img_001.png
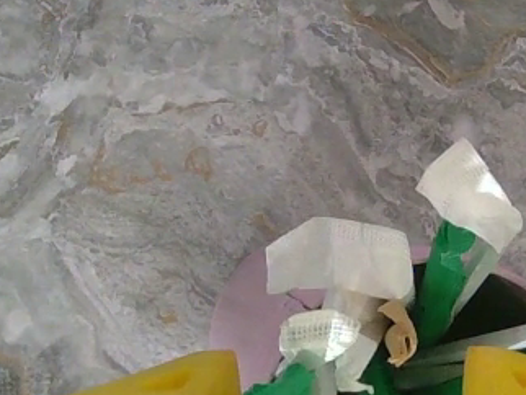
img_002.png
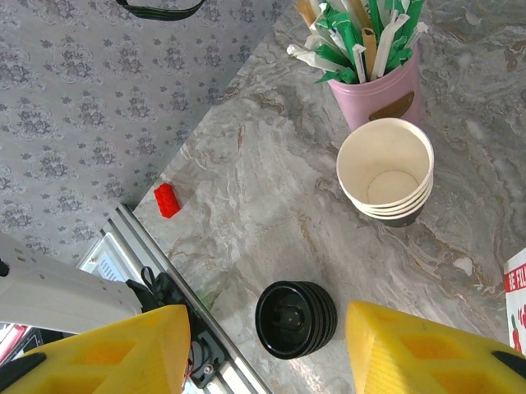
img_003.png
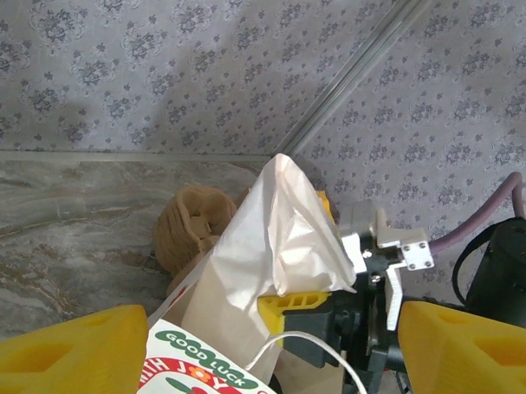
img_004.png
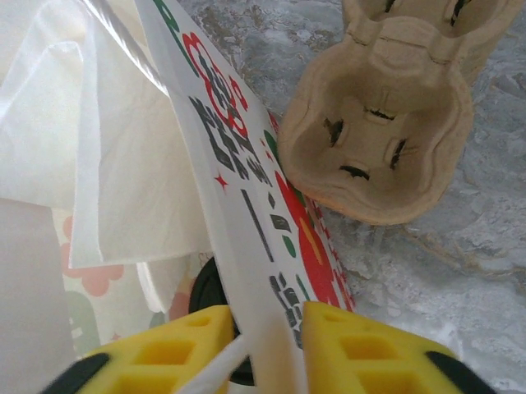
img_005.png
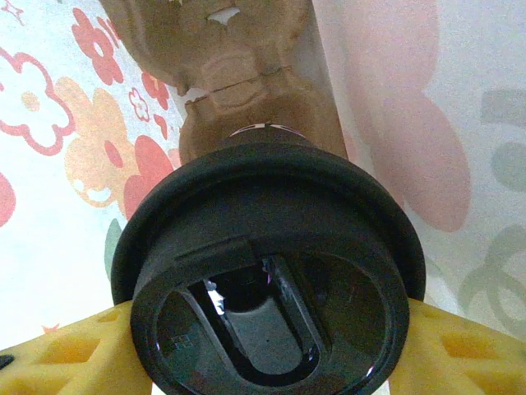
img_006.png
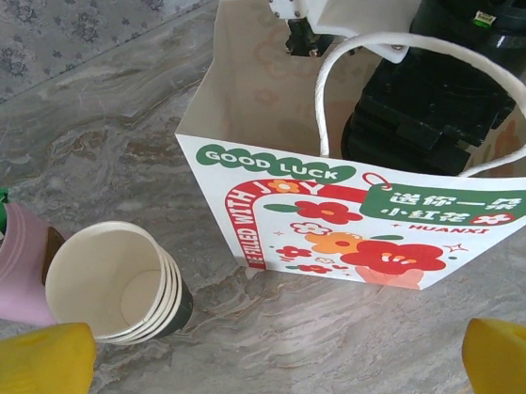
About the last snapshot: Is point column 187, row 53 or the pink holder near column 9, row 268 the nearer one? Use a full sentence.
Checking point column 187, row 53 against the pink holder near column 9, row 268, the one with less depth is the pink holder near column 9, row 268.
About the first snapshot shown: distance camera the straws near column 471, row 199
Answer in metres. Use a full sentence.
The straws near column 471, row 199 are at a depth of 0.12 metres.
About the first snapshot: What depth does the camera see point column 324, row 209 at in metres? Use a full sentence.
Point column 324, row 209 appears at a camera distance of 0.33 metres.
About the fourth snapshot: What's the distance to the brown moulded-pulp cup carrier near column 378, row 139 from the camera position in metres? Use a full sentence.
Along the camera's viewing axis, the brown moulded-pulp cup carrier near column 378, row 139 is 0.23 metres out.
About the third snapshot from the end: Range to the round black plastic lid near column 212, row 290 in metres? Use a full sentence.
The round black plastic lid near column 212, row 290 has a depth from the camera of 0.21 metres.
